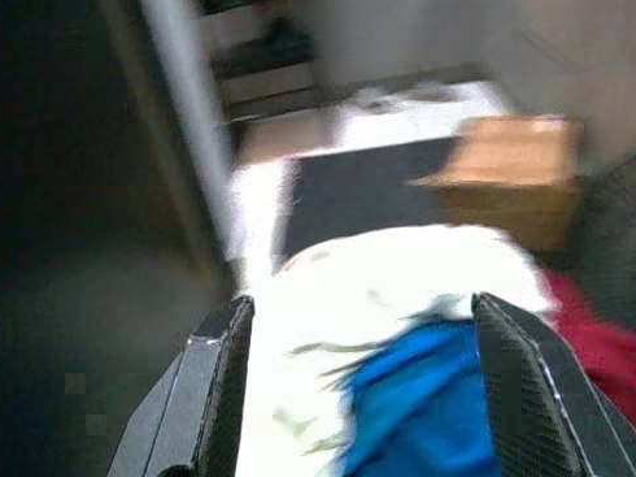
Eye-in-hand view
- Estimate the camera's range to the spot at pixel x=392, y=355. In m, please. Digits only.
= 0.37
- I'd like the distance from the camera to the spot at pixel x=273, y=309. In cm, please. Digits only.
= 46
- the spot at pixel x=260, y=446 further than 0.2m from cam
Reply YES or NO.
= YES
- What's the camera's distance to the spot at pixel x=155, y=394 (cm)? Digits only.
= 8
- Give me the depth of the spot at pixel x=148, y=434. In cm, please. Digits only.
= 7
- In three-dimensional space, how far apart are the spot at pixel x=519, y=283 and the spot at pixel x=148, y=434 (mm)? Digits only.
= 398
